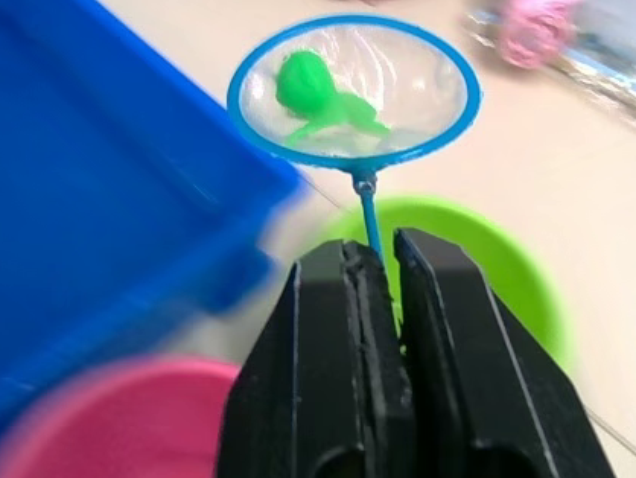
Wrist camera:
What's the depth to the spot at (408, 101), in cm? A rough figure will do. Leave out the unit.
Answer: 18
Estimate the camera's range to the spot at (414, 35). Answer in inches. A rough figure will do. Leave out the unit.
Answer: 7
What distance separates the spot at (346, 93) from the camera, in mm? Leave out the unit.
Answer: 184
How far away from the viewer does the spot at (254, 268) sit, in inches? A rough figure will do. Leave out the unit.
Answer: 12
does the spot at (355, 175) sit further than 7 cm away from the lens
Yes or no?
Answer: Yes
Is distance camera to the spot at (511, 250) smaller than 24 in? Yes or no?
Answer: Yes
